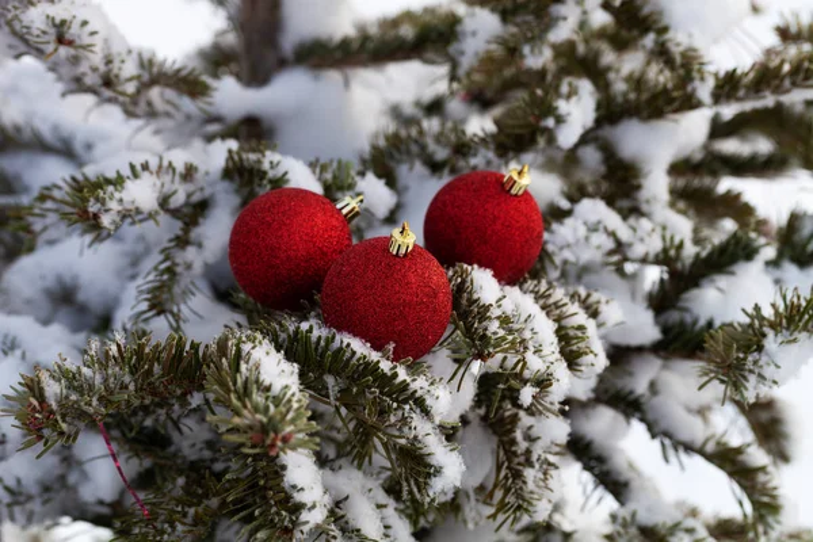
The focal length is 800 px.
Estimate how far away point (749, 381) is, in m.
0.41
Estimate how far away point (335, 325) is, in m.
0.38
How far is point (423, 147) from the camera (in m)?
0.58
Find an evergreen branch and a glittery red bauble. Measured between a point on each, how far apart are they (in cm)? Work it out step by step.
Evergreen branch: at (374, 403), depth ≈ 35.6 cm
Glittery red bauble: at (388, 298), depth ≈ 37.1 cm
Offset in the image plane ≈ 4.6 cm
Depth offset = 37.1 - 35.6 = 1.5 cm
Straight-line distance = sqrt(offset in the image plane^2 + depth offset^2) = sqrt(4.6^2 + 1.5^2) = 4.8 cm
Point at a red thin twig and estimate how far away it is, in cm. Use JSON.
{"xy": [121, 470], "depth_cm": 40.6}
